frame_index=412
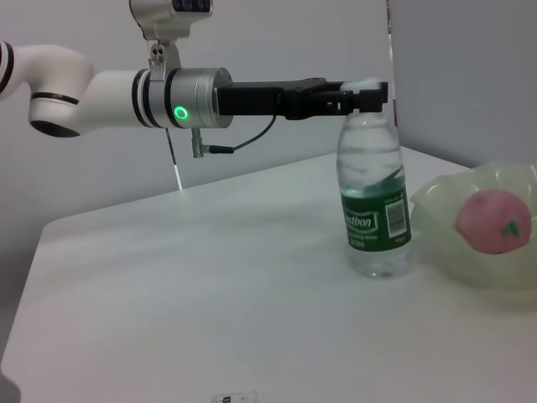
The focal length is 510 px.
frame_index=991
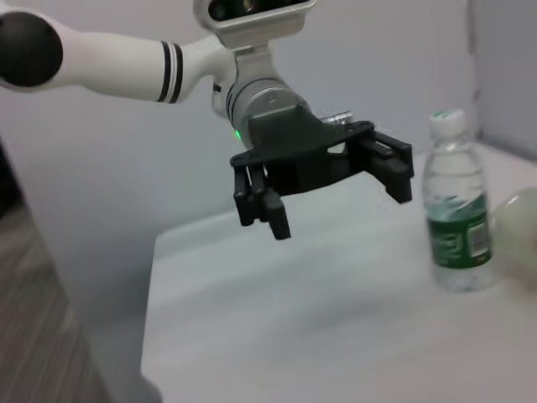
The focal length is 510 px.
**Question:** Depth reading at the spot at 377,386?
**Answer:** 428 millimeters

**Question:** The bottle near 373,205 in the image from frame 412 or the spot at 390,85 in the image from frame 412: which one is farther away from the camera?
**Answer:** the spot at 390,85 in the image from frame 412

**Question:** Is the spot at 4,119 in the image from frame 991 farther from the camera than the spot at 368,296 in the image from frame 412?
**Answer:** yes

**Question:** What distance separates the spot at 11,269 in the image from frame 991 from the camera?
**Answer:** 2761 millimeters

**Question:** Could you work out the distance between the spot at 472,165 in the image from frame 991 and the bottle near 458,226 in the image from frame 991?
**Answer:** 58 millimeters

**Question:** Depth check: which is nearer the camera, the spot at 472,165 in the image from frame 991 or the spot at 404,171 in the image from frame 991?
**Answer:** the spot at 404,171 in the image from frame 991

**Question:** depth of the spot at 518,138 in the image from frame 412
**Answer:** 636 millimeters

